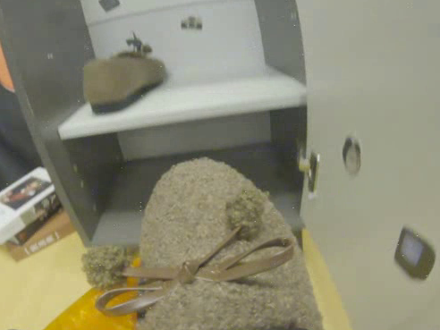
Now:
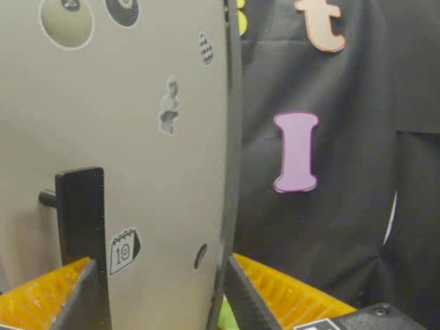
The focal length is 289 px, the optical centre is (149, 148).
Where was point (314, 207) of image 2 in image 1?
hidden
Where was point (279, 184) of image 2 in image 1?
hidden
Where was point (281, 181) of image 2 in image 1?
hidden
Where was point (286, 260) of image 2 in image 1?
hidden
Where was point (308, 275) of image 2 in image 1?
hidden
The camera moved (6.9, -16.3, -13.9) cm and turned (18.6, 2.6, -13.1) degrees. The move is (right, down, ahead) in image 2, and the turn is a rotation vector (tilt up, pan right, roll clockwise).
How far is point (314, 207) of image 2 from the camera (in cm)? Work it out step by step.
Match in image 1: hidden, so can't triangulate
Depth by eye: about 85.6 cm
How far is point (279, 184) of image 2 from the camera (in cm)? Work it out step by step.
Match in image 1: hidden, so can't triangulate
Depth by eye: about 88.3 cm
